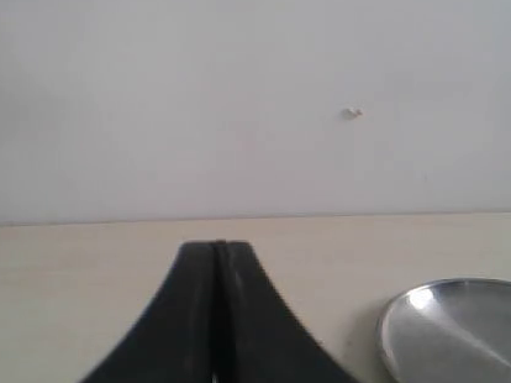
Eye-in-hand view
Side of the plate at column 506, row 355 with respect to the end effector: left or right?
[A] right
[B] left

[A] right

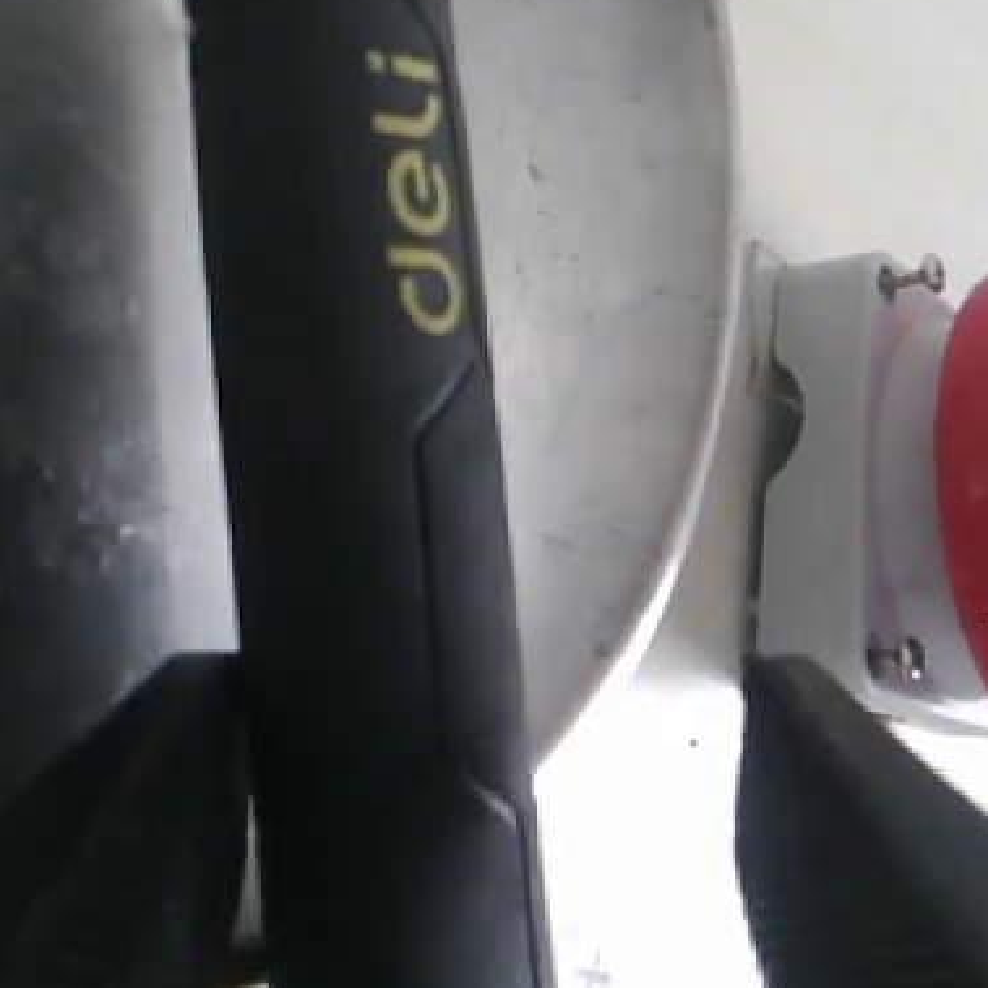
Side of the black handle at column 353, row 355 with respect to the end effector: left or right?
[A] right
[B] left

[B] left

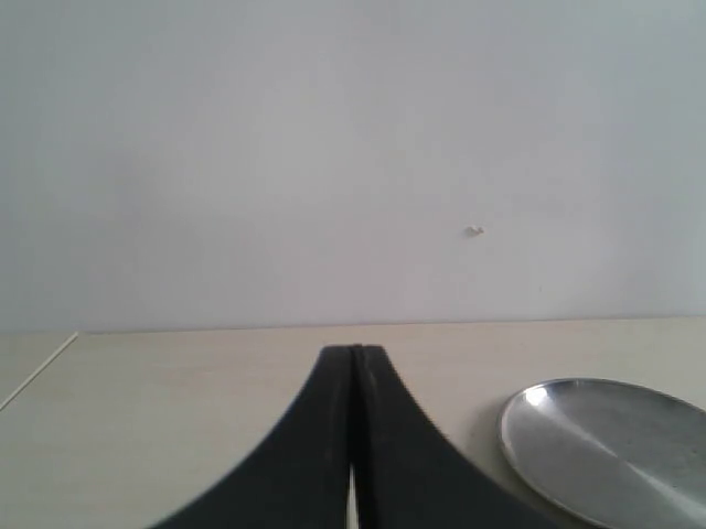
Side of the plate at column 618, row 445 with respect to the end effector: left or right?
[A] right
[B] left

[A] right

